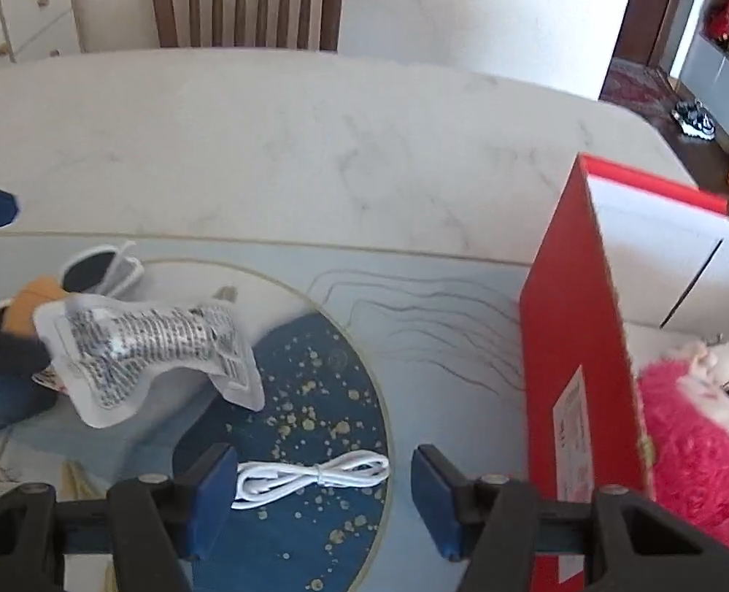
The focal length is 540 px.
Q1. What's the distance to the point at 640,331 from the camera position?
Options: 31.0 cm | 44.5 cm | 21.6 cm
A1. 31.0 cm

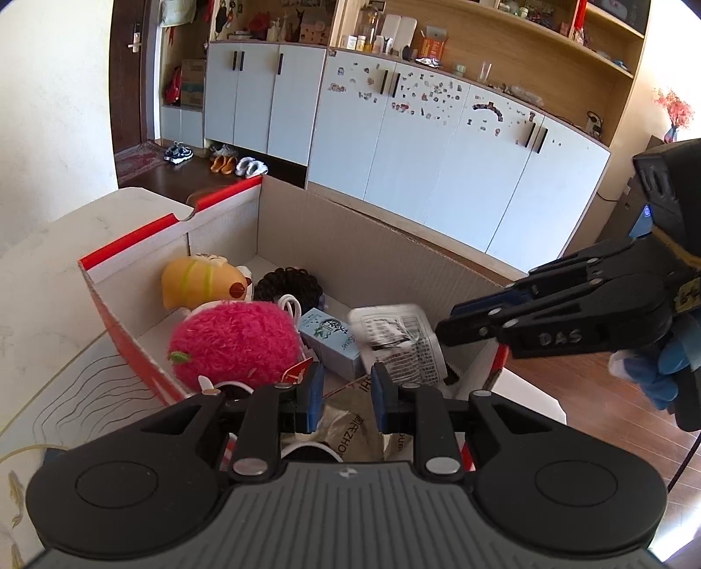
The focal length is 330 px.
Q2. What's the distance to the point at 193,92 from the camera position?
Options: 198.8 cm | 544.0 cm | 328.9 cm
A2. 198.8 cm

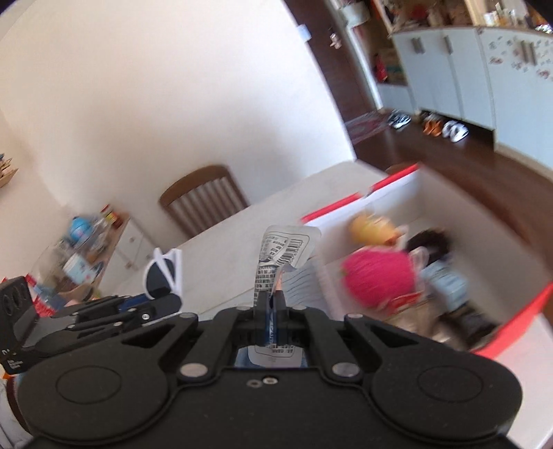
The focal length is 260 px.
Q3. What's the distance to the point at 208,88 from the camera position?
Options: 104.9 cm | 243.2 cm | 370.4 cm | 159.8 cm
A3. 104.9 cm

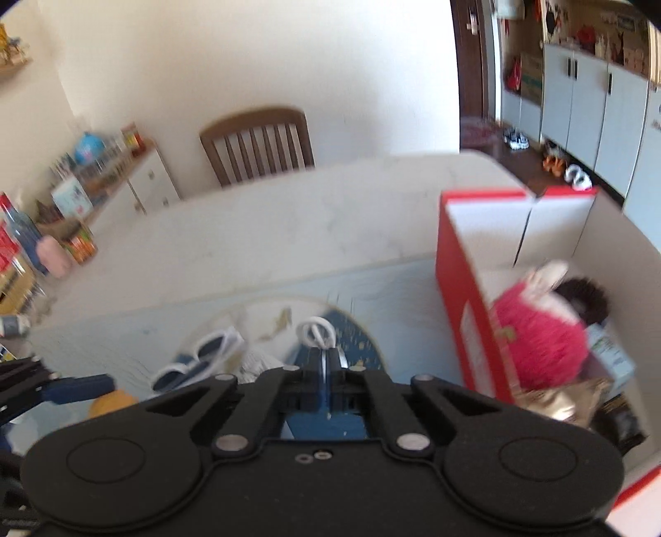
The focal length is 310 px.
Q4. What's the distance to the point at 340,202 from the camera position?
Options: 47.0 cm | 173.3 cm | 90.2 cm
A4. 47.0 cm

